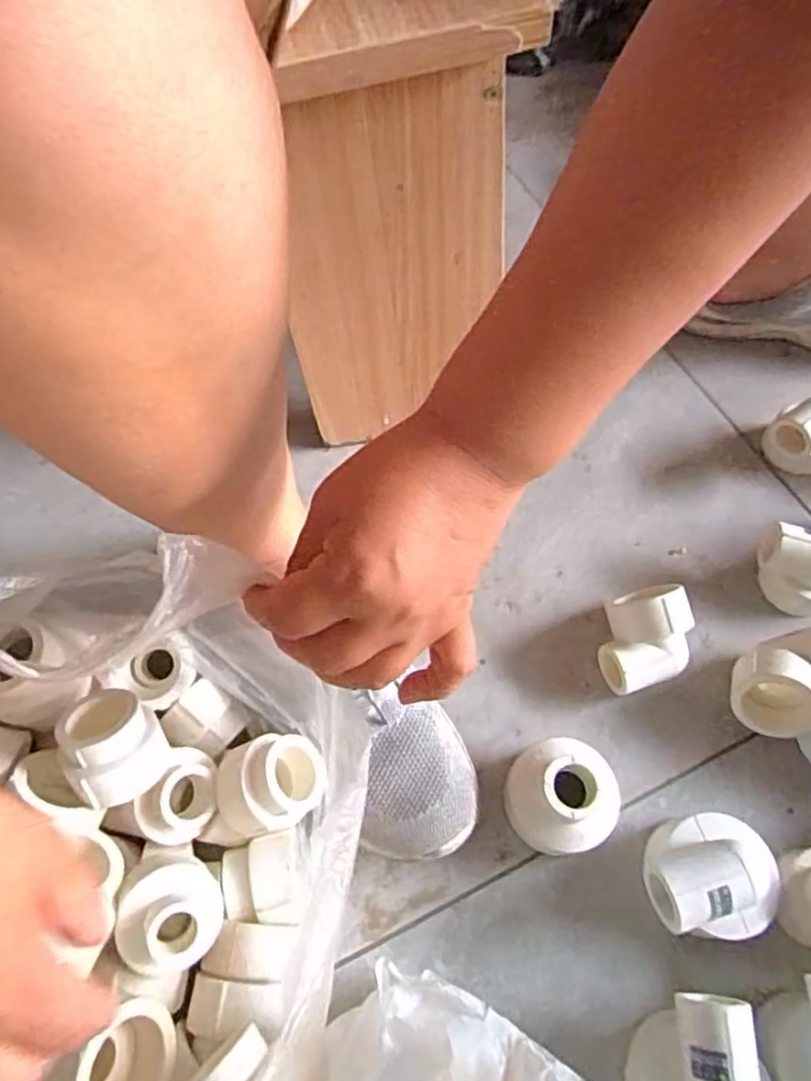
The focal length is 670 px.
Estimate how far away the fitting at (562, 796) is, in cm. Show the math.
Endpoints: (562, 737), (562, 856)
True span ≈ 7.0 cm
Span in pixels = 856 - 737 = 119 px
Depth = focal length · true span / span in pixels = 670 · 7.0 / 119 = 39.4 cm
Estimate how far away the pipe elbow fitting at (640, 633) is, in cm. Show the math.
Endpoints: (646, 588), (646, 688)
True span ≈ 6.5 cm
Span in pixels = 688 - 588 = 100 px
Depth = focal length · true span / span in pixels = 670 · 6.5 / 100 = 43.5 cm
